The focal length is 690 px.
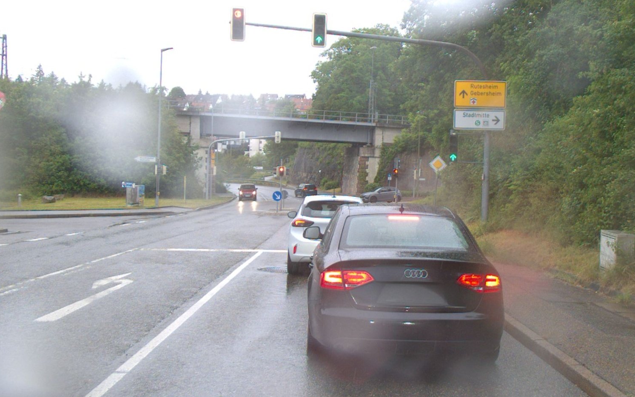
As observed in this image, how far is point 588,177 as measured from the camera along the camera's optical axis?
13739 millimetres

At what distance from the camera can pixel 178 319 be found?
8.28 metres

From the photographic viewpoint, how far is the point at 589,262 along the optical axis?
1218 cm

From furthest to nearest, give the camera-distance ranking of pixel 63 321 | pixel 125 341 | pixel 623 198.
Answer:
pixel 623 198, pixel 63 321, pixel 125 341

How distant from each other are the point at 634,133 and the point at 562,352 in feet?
23.9

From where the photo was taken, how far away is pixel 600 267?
1159 cm

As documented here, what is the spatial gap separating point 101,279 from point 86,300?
2168 mm

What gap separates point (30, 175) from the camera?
5926 centimetres

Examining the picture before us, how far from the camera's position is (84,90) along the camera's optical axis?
64.6m

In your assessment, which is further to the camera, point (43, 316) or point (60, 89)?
point (60, 89)

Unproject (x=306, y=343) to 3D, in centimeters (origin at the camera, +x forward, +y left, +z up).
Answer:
(556, 9, -111)

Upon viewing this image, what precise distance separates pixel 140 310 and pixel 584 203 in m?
10.3

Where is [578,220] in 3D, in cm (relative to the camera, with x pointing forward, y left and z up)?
(1494, -578, -47)

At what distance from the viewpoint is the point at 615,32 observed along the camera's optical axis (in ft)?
42.7

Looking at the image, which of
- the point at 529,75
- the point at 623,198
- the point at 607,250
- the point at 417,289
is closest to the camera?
the point at 417,289

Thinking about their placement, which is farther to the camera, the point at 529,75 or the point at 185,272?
the point at 529,75

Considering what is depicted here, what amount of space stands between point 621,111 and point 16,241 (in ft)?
54.1

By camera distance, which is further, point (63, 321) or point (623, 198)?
point (623, 198)

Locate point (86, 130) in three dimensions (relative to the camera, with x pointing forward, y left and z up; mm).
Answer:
(64542, 21365, 5985)

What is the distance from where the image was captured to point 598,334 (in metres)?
7.21

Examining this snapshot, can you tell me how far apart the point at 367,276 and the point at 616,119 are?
8.80 meters

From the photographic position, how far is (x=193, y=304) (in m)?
9.24

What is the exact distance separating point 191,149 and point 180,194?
1208cm
